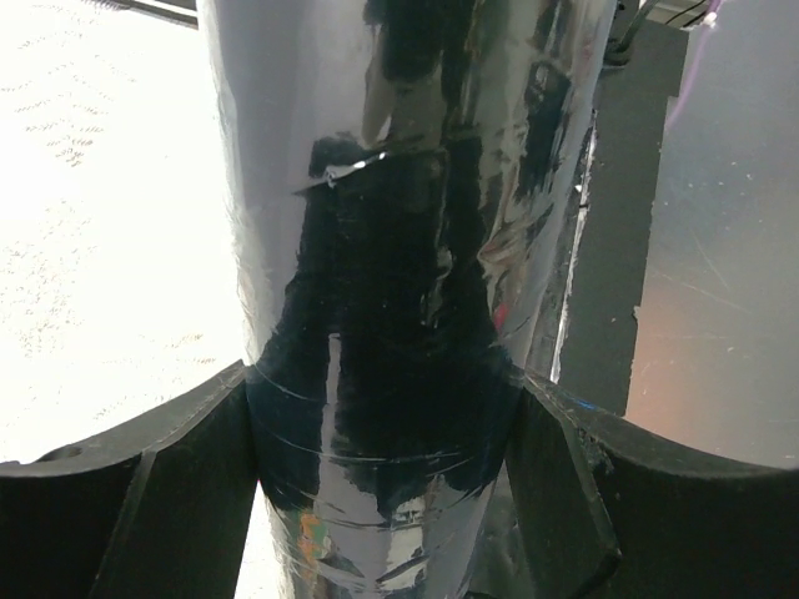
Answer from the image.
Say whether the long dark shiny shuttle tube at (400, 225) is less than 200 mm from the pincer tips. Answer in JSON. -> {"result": true}
